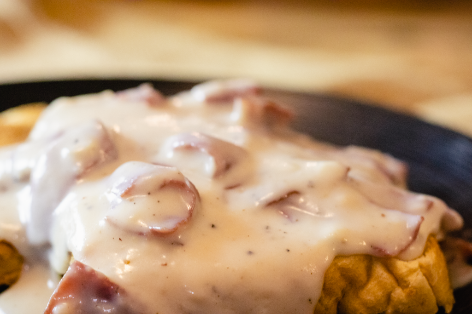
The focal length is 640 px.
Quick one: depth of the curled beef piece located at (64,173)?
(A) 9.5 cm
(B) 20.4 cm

(B) 20.4 cm

